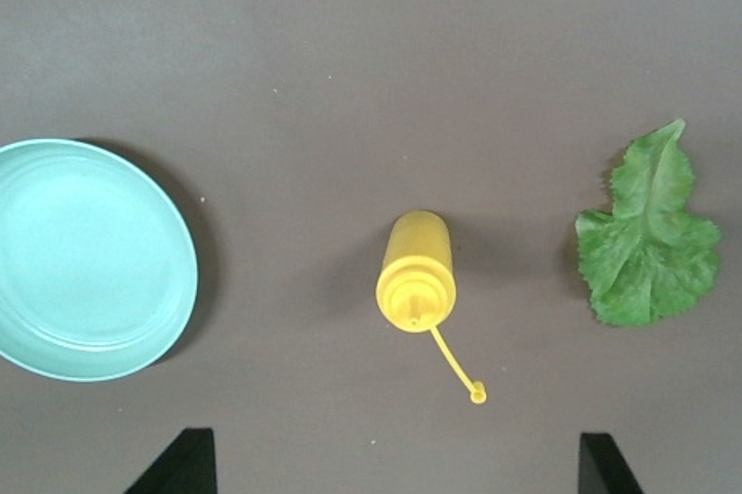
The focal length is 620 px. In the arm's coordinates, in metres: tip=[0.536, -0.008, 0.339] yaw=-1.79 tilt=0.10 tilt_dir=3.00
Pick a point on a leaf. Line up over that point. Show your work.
Leaf: at (648, 258)
Spot straight below the gripper: (422, 206)
Error right in the image ≈ 0.182 m
Error up in the image ≈ -0.044 m
Image right, in the arm's axes = (cos(yaw), sin(yaw)) = (cos(-1.79), sin(-1.79)) = (-0.217, -0.976)
Image up, in the arm's axes = (-sin(yaw), cos(yaw)) = (0.976, -0.217)
Move = error right * image right + error up * image up = 0.182 * (-0.217, -0.976) + (-0.044) * (0.976, -0.217) = (-0.082, -0.168) m
Target = tip + move = (0.536, -0.008) + (-0.082, -0.168) = (0.454, -0.176) m
Distance to move = sqrt((-0.082)^2 + (-0.168)^2) = 0.187 m
Already lined up (within 0.02 m)? 0.187 >= 0.02, so no
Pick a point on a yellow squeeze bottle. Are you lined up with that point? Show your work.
Yellow squeeze bottle: at (416, 291)
Spot straight below the gripper: (422, 206)
Error right in the image ≈ -0.001 m
Error up in the image ≈ -0.022 m
Image right, in the arm's axes = (cos(yaw), sin(yaw)) = (cos(-1.79), sin(-1.79)) = (-0.217, -0.976)
Image up, in the arm's axes = (-sin(yaw), cos(yaw)) = (0.976, -0.217)
Move = error right * image right + error up * image up = -0.001 * (-0.217, -0.976) + (-0.022) * (0.976, -0.217) = (-0.021, 0.006) m
Target = tip + move = (0.536, -0.008) + (-0.021, 0.006) = (0.515, -0.002) m
Distance to move = sqrt((-0.021)^2 + 0.006^2) = 0.022 m
Lined up (within 0.02 m)? 0.022 >= 0.02, so no
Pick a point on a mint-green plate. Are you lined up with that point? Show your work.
Mint-green plate: at (67, 262)
Spot straight below the gripper: (422, 206)
Error right in the image ≈ -0.288 m
Error up in the image ≈ -0.043 m
Image right, in the arm's axes = (cos(yaw), sin(yaw)) = (cos(-1.79), sin(-1.79)) = (-0.217, -0.976)
Image up, in the arm's axes = (-sin(yaw), cos(yaw)) = (0.976, -0.217)
Move = error right * image right + error up * image up = -0.288 * (-0.217, -0.976) + (-0.043) * (0.976, -0.217) = (0.021, 0.290) m
Target = tip + move = (0.536, -0.008) + (0.021, 0.290) = (0.557, 0.282) m
Distance to move = sqrt(0.021^2 + 0.290^2) = 0.291 m
Lined up (within 0.02 m)? 0.291 >= 0.02, so no
